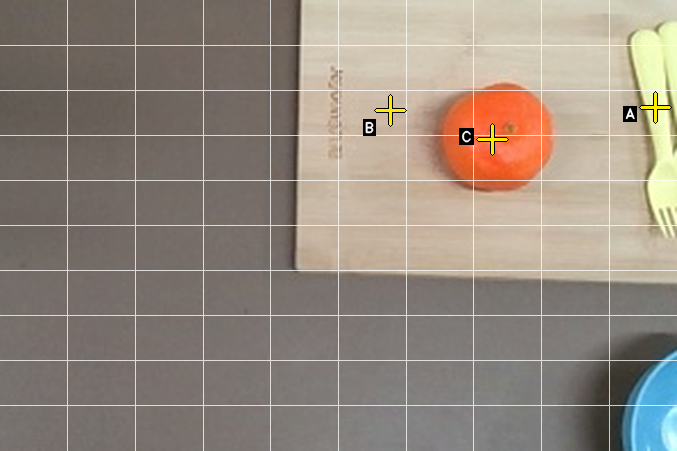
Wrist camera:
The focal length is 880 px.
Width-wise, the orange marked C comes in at eight centimetres.
